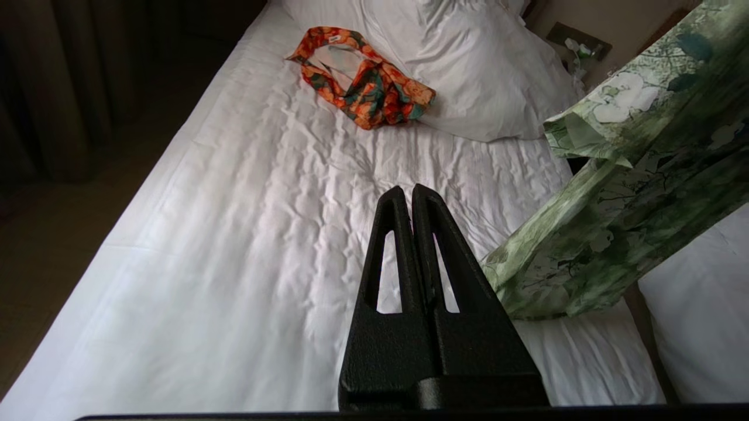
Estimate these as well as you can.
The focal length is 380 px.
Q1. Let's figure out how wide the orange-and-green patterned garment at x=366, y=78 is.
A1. Best guess: 20.3 cm.

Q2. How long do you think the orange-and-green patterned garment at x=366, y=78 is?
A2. It's 43.0 cm long.

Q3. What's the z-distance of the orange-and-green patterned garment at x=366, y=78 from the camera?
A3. 104.8 cm.

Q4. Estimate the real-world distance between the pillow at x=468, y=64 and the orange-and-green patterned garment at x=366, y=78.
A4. Best guess: 31.2 cm.

